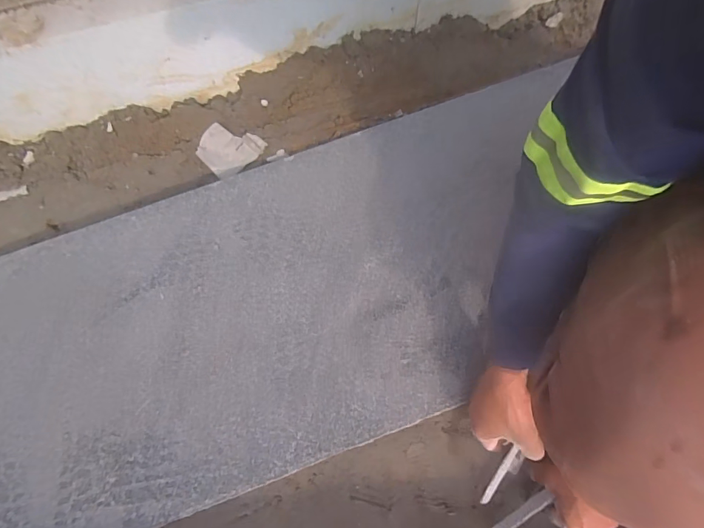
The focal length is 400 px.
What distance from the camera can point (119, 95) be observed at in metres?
0.78

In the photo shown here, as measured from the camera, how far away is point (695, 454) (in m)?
0.26

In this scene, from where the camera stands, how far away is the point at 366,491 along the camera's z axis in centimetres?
59.6

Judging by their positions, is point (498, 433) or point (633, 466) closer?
point (633, 466)

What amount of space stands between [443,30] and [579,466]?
0.81m

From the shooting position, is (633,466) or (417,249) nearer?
(633,466)

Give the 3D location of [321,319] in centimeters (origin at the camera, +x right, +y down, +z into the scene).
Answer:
(-4.8, 8.9, 64.2)

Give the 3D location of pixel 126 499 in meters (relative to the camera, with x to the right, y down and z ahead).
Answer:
(-0.324, 0.338, 0.577)

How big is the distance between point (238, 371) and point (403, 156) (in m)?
0.46

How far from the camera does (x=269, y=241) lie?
26.93 inches

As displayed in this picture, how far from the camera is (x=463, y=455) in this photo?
0.61m

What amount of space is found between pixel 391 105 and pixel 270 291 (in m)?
0.43

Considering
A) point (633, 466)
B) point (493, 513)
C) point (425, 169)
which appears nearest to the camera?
point (633, 466)

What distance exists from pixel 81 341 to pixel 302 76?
0.62m

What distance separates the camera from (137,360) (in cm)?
63.2

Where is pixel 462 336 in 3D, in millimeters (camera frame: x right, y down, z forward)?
(173, 114, 628)

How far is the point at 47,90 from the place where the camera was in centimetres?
73.1

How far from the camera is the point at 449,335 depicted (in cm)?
62.9

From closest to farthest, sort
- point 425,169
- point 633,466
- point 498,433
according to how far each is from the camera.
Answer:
point 633,466 → point 498,433 → point 425,169

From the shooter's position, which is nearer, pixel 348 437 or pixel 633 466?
pixel 633 466

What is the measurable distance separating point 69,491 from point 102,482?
1.87 inches

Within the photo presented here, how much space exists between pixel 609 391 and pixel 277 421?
448 mm

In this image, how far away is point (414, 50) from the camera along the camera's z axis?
2.656 ft
